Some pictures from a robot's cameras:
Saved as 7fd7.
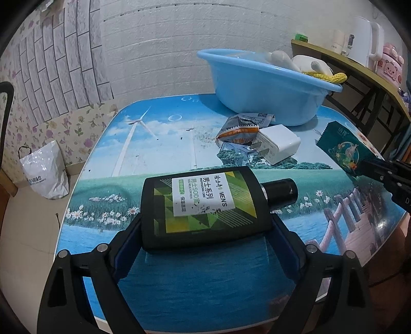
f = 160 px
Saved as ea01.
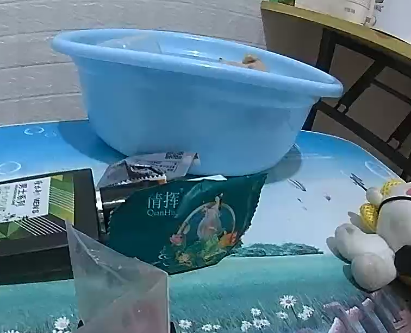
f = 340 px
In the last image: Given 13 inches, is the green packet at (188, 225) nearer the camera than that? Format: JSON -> {"estimate": true}
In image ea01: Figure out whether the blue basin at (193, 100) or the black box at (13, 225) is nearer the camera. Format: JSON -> {"estimate": "black box"}
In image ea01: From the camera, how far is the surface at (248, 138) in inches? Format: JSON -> {"estimate_in": 9.3}
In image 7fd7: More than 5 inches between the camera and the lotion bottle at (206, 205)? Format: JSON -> {"estimate": false}
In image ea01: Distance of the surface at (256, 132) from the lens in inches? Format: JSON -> {"estimate_in": 9.3}
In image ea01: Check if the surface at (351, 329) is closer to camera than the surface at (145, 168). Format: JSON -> {"estimate": true}
